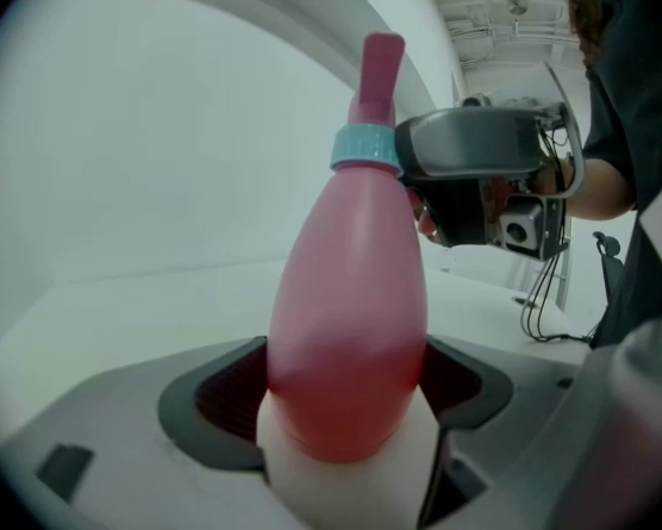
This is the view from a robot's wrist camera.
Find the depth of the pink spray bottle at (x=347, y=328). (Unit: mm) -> 70
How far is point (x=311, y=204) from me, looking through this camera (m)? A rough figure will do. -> 0.47
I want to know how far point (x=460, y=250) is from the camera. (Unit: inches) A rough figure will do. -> 53
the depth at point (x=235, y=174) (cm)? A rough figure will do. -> 31
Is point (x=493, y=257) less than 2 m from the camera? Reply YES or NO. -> YES
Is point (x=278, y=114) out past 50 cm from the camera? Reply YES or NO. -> NO
